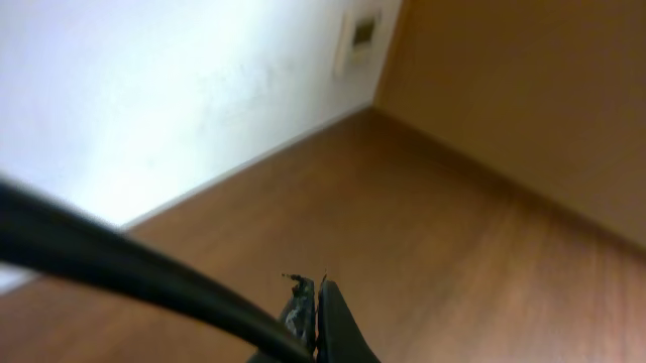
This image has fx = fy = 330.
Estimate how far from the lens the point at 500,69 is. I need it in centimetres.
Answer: The camera is 70 cm from the point at 500,69.
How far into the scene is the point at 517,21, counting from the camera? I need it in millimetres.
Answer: Close to 641 mm.
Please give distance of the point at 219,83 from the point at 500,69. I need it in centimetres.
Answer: About 58 cm apart.
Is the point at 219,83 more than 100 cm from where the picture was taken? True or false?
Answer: false
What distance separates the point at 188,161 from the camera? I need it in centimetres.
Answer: Looks like 51 cm.
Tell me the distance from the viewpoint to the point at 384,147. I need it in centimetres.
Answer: It's 78 cm away.
